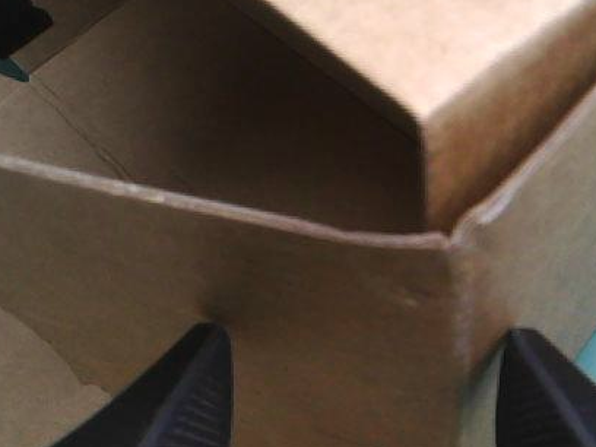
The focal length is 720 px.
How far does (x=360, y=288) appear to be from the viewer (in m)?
0.092

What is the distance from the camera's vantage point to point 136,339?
15.9cm

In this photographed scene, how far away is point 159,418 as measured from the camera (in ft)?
0.295

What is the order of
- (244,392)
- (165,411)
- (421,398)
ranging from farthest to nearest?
(244,392) > (421,398) > (165,411)

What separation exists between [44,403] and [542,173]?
10.33 inches

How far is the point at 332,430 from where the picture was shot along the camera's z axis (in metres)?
0.162

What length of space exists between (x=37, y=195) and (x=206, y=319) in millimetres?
36

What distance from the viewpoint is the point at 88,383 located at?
293 mm

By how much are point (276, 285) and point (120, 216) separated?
0.92 inches

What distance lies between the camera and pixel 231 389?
12.2 centimetres

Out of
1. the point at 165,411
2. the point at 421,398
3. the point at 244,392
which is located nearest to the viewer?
the point at 165,411

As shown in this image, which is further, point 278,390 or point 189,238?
point 278,390

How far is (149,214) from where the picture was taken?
0.097 meters

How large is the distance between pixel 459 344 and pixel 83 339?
0.105 meters

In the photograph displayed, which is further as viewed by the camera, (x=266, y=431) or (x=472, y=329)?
(x=266, y=431)

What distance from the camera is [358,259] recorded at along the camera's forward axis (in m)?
0.085

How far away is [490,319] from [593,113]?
3.4 cm

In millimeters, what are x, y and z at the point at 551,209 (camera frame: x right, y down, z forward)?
(35, -2, 98)

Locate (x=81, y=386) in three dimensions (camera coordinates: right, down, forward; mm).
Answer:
(-85, 64, 299)

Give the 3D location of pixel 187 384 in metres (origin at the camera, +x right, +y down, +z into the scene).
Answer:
(-0.014, 0.021, 0.098)

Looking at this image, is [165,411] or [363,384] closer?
[165,411]

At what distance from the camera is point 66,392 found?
0.300 meters

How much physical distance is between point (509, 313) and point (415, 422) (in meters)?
0.033
